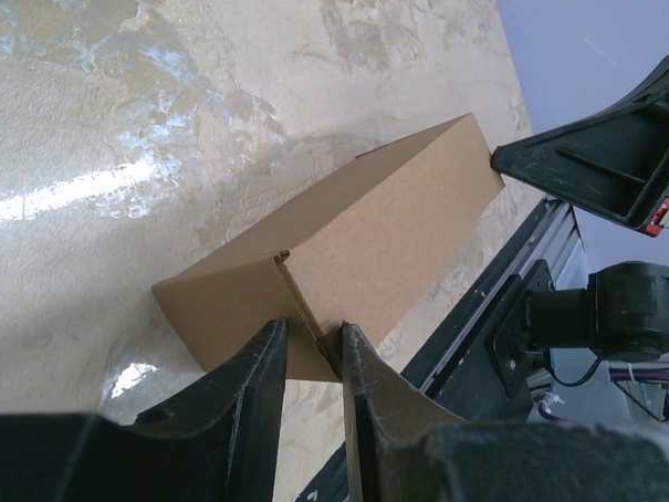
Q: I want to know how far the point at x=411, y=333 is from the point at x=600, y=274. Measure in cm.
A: approx 21.7 cm
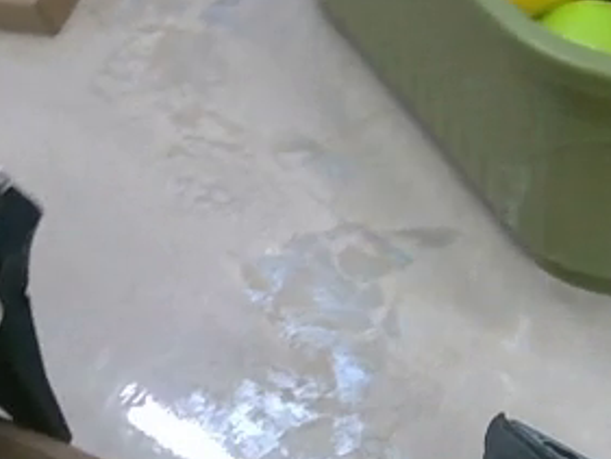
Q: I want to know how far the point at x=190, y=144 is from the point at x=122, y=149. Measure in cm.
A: approx 4.4 cm
